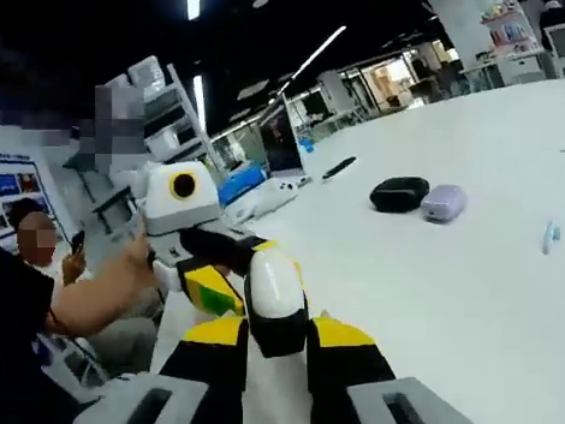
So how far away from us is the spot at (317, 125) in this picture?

Approximately 216.2 inches.

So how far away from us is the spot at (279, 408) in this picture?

Approximately 5.5 inches.

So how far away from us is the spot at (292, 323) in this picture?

Approximately 4.2 inches.

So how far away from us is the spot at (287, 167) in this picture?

Approximately 31.6 inches.

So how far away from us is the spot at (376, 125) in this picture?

Approximately 41.2 inches.

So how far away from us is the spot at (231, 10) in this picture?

Approximately 91.5 inches.

